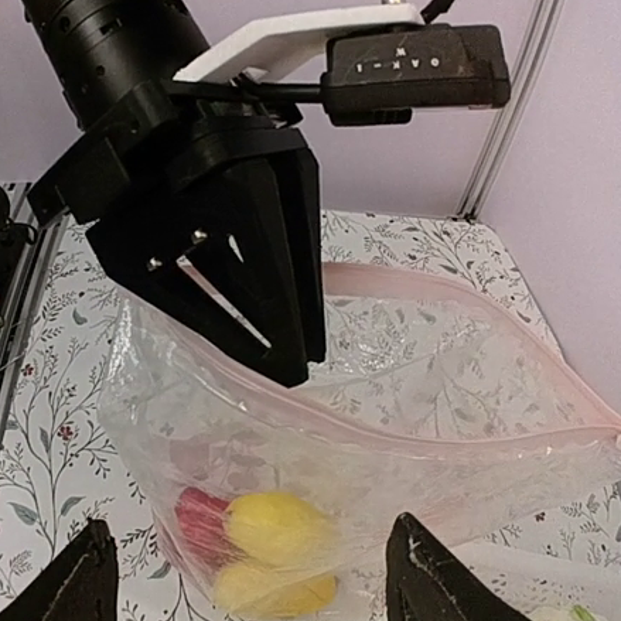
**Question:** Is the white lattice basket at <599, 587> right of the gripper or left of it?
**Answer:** Right

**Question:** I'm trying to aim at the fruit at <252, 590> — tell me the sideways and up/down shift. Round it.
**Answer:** Right by 1 centimetre, down by 24 centimetres

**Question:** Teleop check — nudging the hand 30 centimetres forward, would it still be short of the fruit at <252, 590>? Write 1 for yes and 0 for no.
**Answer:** 0

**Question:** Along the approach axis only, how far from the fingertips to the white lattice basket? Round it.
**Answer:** Roughly 8 centimetres

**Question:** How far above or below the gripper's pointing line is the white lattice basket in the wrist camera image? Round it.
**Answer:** Down by 25 centimetres

